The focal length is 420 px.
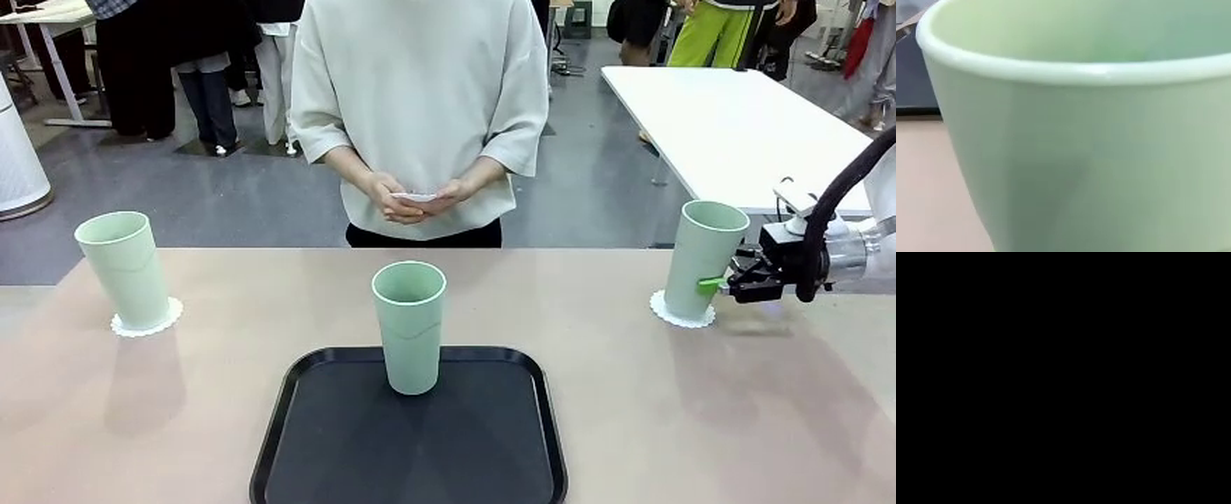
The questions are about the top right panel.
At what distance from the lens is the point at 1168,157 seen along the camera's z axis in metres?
0.059

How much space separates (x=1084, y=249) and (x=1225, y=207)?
0.086ft

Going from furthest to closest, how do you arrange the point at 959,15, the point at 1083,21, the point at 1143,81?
the point at 1083,21
the point at 959,15
the point at 1143,81

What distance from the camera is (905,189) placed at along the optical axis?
0.315 m

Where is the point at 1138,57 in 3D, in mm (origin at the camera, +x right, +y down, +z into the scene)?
(22, -20, 123)

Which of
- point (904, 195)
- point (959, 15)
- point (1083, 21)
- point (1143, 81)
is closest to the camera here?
point (1143, 81)

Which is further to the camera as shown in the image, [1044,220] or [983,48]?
[983,48]

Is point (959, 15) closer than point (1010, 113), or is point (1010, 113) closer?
point (1010, 113)

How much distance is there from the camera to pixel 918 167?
1.117 feet

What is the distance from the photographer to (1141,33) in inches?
4.70

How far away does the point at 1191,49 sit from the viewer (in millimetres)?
112

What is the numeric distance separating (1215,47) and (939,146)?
1.003ft

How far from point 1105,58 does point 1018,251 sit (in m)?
0.065

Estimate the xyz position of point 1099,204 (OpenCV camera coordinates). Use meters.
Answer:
(0.006, 0.012, 0.065)

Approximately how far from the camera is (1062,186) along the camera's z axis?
0.212 feet

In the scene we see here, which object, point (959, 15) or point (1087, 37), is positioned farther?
point (1087, 37)

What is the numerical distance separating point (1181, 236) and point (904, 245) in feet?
0.784

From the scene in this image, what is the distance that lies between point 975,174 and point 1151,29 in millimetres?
70

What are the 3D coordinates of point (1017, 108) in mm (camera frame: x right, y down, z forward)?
(-7, -2, 59)

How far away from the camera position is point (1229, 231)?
75 mm

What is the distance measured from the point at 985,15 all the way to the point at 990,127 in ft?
0.163

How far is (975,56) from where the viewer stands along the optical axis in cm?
6.0

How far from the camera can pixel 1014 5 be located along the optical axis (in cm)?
10.9
